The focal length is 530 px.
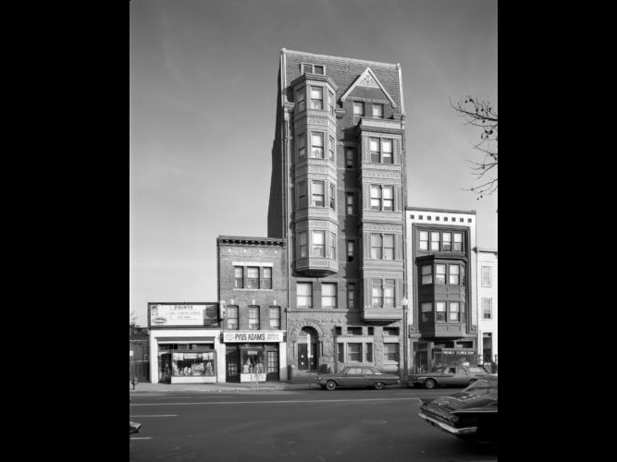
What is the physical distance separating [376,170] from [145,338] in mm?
16682

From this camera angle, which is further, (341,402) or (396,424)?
(341,402)

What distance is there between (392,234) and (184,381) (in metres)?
14.4

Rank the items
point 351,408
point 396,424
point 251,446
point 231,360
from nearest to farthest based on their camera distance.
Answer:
point 251,446, point 396,424, point 351,408, point 231,360

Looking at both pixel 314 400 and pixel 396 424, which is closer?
pixel 396 424

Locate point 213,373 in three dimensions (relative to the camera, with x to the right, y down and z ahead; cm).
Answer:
(-511, 767, 2840)

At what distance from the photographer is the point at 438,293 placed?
32.4 m

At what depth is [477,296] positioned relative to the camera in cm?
3439

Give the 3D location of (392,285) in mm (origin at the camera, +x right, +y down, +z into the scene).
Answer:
(4967, 3246, 31121)

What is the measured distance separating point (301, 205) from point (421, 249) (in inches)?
332

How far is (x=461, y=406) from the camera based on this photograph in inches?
378

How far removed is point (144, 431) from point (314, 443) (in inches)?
163

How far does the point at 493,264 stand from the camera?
35.7 meters

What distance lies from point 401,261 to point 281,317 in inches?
307

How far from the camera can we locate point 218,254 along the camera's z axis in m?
29.6

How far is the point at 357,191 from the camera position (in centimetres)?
3164

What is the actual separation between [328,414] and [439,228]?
69.3 feet

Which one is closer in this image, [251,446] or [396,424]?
[251,446]

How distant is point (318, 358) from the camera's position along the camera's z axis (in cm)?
2989

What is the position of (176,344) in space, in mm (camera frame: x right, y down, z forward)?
(-7173, 6145, 28733)

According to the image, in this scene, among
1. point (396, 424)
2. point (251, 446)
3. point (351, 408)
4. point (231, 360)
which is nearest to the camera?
point (251, 446)

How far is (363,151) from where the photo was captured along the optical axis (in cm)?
3126

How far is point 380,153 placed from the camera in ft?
104
